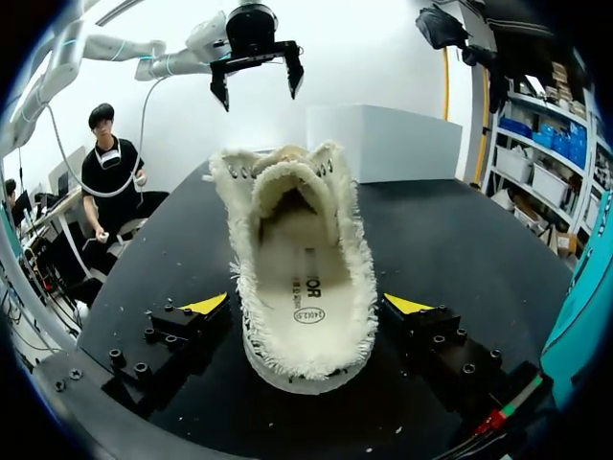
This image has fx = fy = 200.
[request] Give me the depth of the spot at (x=235, y=91).
[reply] roughly 1.151 m
[request] Give the depth of the spot at (x=338, y=64) relative to the camera.
[reply] roughly 1.154 m
[request] What is the distance between the camera and the spot at (x=182, y=92)?
[reply] roughly 1.034 m
[request] Relative to the camera, is the spot at (x=357, y=136) nearer than the spot at (x=452, y=107)?
[reply] yep
[request] does the spot at (x=390, y=169) sit further than 0.21 m away from the lens
[reply] yep
[request] Looking at this photo, what's the depth of the spot at (x=459, y=127)?
[reply] roughly 0.324 m
[request] How far does the spot at (x=459, y=127) sit from the spot at (x=235, y=91)?
[reply] roughly 1.416 m
